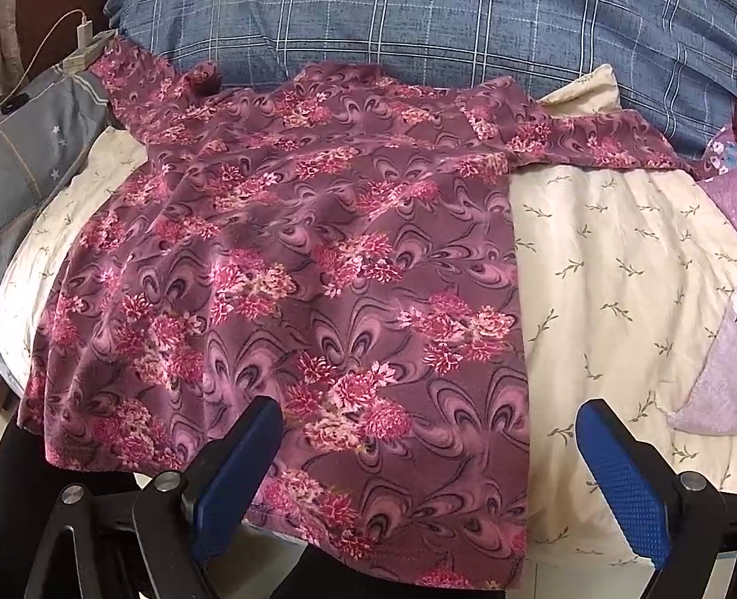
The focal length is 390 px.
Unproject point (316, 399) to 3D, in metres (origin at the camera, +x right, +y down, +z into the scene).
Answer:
(-0.032, 0.059, 0.222)

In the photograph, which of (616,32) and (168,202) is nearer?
(168,202)

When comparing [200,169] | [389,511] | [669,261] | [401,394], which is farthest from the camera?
[200,169]

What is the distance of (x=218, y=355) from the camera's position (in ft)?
0.72

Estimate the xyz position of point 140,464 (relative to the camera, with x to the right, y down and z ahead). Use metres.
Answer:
(-0.171, 0.118, 0.228)

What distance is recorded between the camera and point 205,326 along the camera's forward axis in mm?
243

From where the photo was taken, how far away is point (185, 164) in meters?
0.36

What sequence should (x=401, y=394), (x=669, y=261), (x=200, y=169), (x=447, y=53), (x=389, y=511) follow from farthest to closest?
1. (x=447, y=53)
2. (x=200, y=169)
3. (x=669, y=261)
4. (x=401, y=394)
5. (x=389, y=511)

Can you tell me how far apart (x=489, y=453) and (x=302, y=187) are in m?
0.26

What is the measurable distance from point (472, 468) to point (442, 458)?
18 mm

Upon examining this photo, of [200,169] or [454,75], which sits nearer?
[200,169]

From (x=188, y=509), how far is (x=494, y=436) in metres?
0.17

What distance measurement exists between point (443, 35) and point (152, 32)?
55.1cm

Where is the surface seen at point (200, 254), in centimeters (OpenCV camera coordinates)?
(-12.0, -3.1, 25.5)

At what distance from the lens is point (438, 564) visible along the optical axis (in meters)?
0.16

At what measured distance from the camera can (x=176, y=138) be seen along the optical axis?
406mm

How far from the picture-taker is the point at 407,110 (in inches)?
15.26

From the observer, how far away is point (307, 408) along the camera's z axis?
0.709 feet

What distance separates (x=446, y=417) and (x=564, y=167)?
287mm

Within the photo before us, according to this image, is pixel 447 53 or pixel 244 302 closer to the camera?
pixel 244 302

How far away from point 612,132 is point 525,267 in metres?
0.27

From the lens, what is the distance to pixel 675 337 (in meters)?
0.22

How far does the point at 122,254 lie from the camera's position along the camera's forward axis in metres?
0.29
